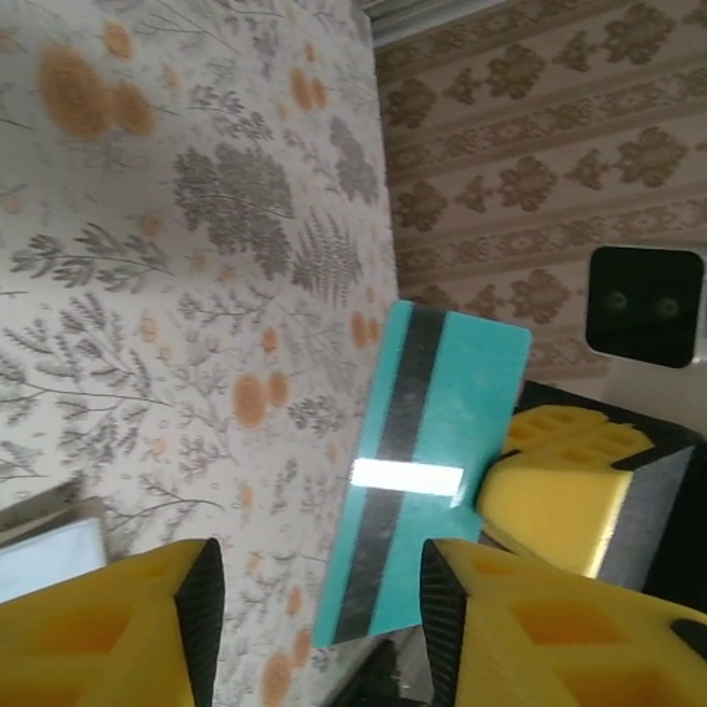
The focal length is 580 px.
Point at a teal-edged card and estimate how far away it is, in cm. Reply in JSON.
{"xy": [448, 374], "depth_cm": 14.0}
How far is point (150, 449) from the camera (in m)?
0.324
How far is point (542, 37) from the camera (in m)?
0.690
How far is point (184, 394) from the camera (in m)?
0.354
